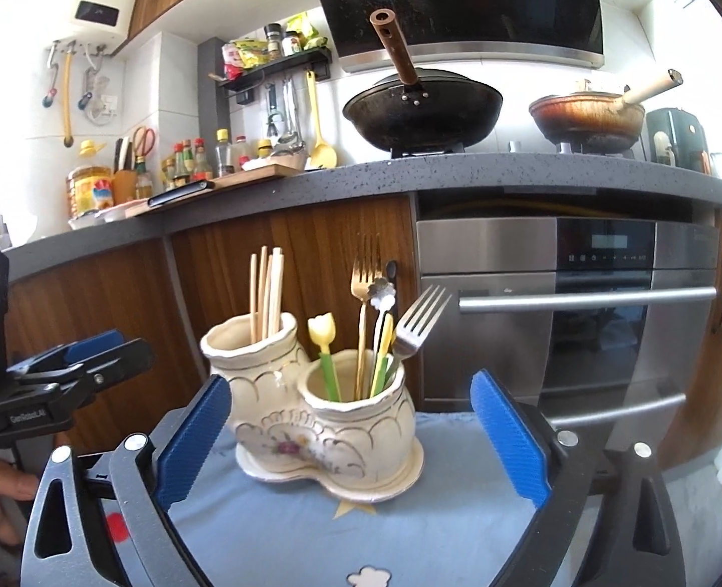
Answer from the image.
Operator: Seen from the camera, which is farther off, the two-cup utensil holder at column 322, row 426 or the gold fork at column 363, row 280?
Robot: The gold fork
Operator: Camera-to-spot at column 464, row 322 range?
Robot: Approx. 0.43m
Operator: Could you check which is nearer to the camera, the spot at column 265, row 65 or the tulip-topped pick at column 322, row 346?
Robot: The tulip-topped pick at column 322, row 346
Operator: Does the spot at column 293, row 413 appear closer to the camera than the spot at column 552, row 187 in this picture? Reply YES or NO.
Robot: YES
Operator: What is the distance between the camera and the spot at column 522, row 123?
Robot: Approx. 0.76m
